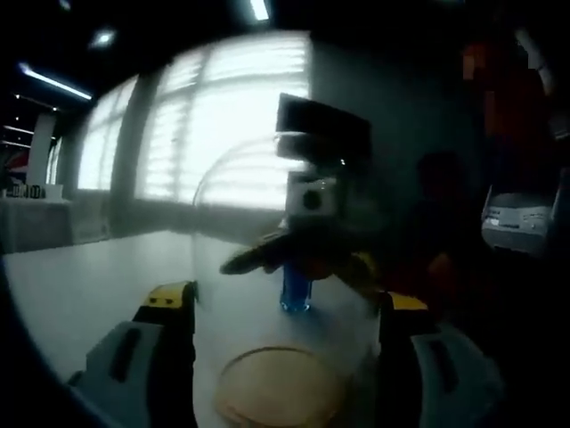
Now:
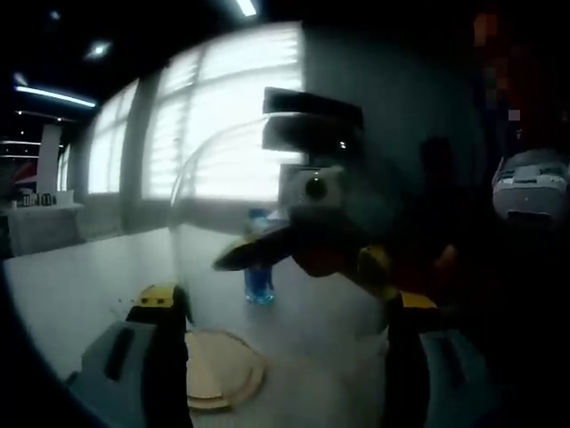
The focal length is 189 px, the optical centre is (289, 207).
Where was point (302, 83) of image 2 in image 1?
[308, 92]
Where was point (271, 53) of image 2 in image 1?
[278, 59]
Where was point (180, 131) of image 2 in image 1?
[179, 131]
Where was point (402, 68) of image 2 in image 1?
[405, 84]
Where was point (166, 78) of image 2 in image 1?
[168, 76]
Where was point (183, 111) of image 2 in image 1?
[183, 111]
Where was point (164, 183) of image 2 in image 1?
[160, 183]
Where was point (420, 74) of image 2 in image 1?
[422, 91]
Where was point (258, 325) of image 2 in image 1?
[308, 335]
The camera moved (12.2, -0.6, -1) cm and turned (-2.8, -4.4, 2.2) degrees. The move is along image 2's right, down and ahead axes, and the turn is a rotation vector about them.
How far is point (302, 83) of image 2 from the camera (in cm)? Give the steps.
Same point in image 1: (308, 92)
Lens distortion: too large to triangulate
Estimated depth ≈ 127.8 cm
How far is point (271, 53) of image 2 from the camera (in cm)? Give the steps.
Same point in image 1: (278, 59)
Lens distortion: too large to triangulate
Estimated depth ≈ 132.3 cm
